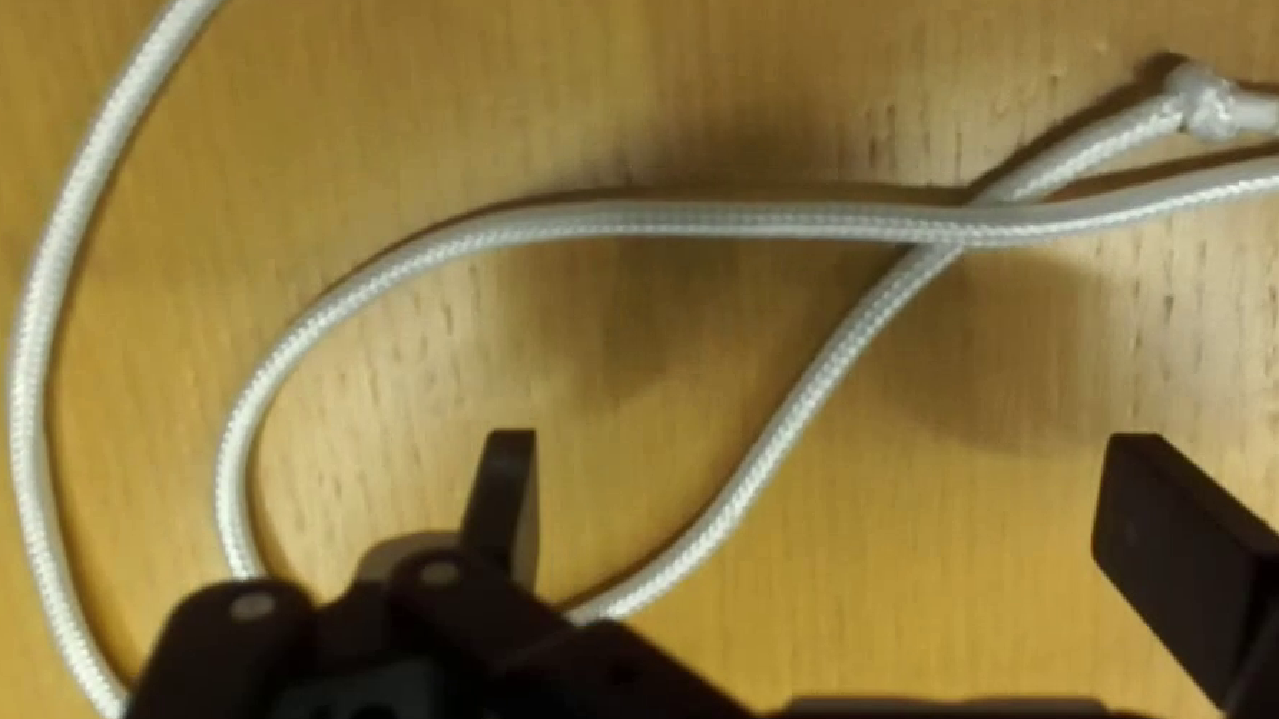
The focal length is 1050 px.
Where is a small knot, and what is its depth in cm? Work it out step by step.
Pixel: (1202, 89)
Edge pixels: (1189, 61), (1226, 141)
Size in pixels = √((1226 - 1189)² + (141 - 61)²) = 88 px
True size ≈ 1.4 cm
Distance = focal length × true size / size in pixels = 1050 × 1.4 / 88 = 16.7 cm
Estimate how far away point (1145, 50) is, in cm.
16.5
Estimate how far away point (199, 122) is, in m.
0.18
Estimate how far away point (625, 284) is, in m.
0.18
